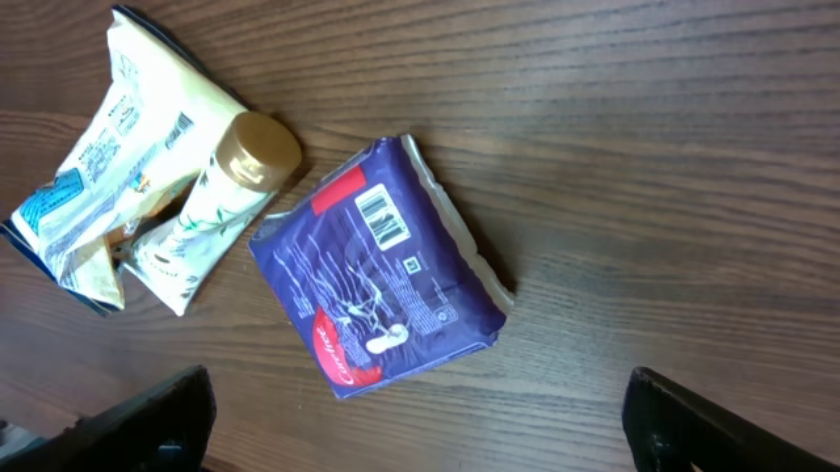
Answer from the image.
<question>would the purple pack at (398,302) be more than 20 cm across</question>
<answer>No</answer>
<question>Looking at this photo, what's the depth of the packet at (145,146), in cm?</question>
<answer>30.6 cm</answer>
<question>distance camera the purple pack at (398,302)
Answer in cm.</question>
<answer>23.8 cm</answer>
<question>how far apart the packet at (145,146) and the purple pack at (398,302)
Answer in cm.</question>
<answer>22.3 cm</answer>
